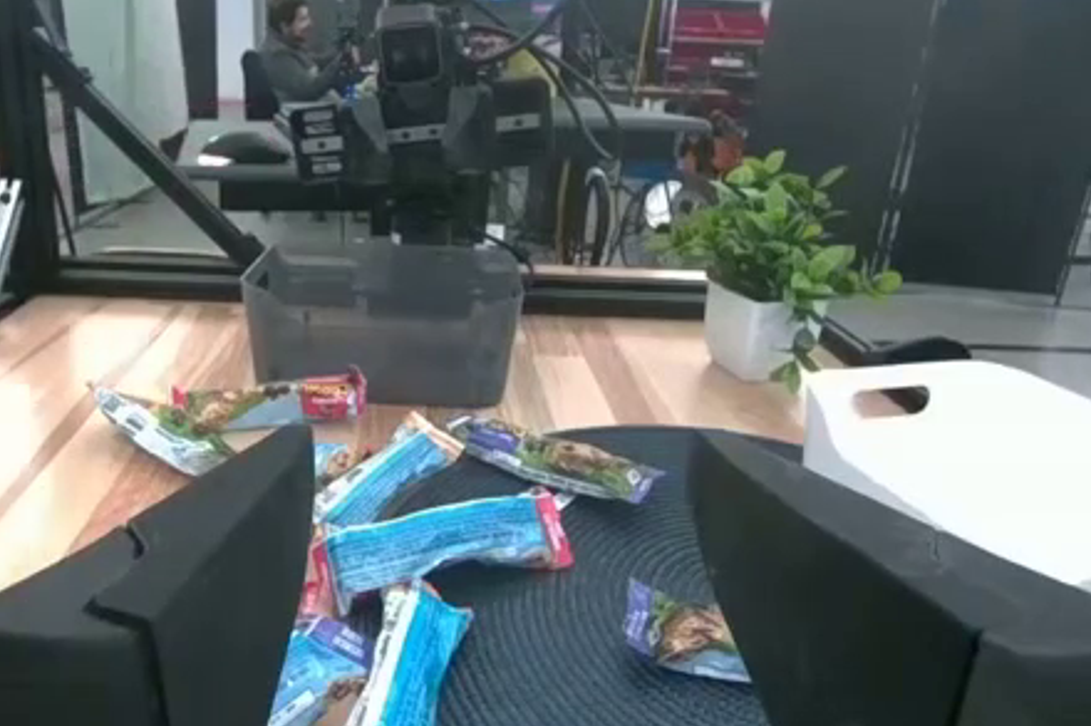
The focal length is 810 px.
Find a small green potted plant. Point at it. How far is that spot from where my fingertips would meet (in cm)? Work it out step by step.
Where the fingertips would meet: pixel (508, 457), depth ≈ 10.9 cm
Small green potted plant: pixel (755, 236), depth ≈ 59.7 cm
Forward = object depth - fingertip depth = 59.7 - 10.9 = 48.8 cm
Right of the fingertips ≈ 23.0 cm
Down from the fingertips ≈ -8.0 cm
Straight-line distance = √(forward² + right² + down²) = √(48.8² + 23.0² + (-8.0)²) = 54.5 cm
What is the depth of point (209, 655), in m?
0.069
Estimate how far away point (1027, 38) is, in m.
3.454
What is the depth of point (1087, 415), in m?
0.411
